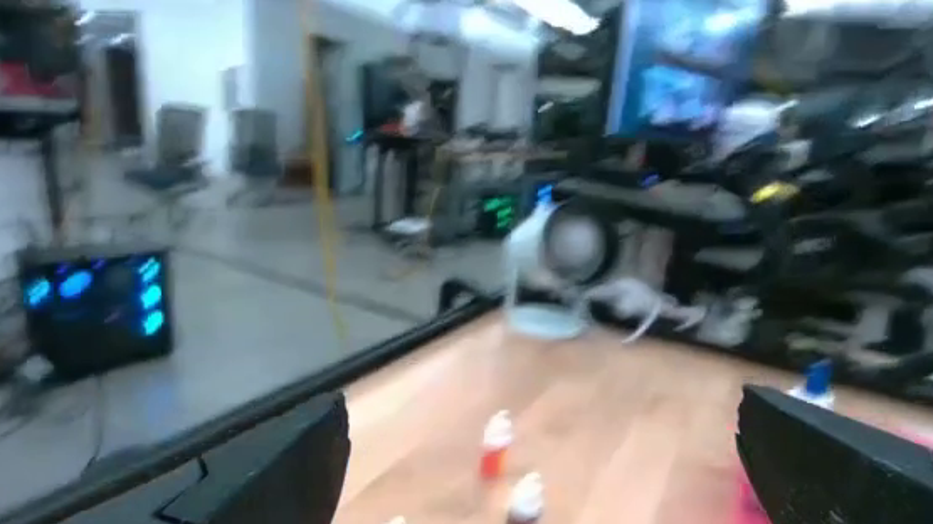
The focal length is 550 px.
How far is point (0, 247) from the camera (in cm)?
214.5
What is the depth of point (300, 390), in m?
0.466
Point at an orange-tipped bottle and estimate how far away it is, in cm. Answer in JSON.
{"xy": [501, 427], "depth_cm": 40.5}
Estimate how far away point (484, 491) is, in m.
0.386
